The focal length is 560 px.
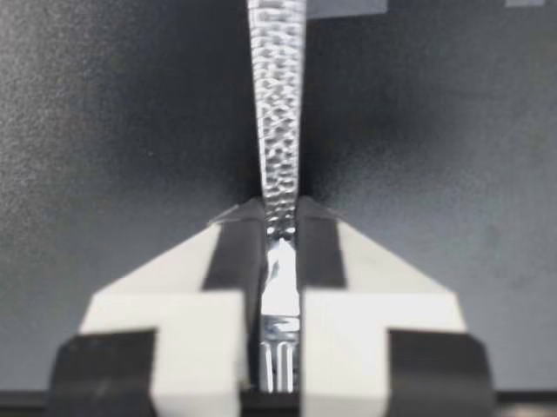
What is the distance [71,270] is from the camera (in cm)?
16.3

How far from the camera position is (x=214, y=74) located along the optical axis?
0.137 m

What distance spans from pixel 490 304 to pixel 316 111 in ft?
0.267

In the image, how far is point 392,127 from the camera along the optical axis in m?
0.143

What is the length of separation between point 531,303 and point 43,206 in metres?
0.145

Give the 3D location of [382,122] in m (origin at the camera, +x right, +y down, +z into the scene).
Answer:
(0.027, -0.024, 0.142)

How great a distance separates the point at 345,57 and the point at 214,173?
0.045m

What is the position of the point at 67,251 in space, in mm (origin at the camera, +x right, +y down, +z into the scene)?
(-60, 10, 160)

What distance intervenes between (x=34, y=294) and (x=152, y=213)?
4.8 cm

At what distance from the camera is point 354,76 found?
13.7 centimetres

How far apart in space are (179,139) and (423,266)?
7.8cm

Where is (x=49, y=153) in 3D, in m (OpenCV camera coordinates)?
(-0.060, -0.017, 0.146)

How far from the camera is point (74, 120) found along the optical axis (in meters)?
0.142

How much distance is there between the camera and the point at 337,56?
13.5 cm

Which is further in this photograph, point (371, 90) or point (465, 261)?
point (465, 261)

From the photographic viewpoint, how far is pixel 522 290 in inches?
6.53

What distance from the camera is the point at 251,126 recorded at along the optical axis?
143mm

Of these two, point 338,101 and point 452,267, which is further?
point 452,267

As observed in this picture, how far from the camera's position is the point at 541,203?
0.501 ft

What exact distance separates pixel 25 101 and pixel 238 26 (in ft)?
0.188

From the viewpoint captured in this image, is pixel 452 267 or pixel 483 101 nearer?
pixel 483 101
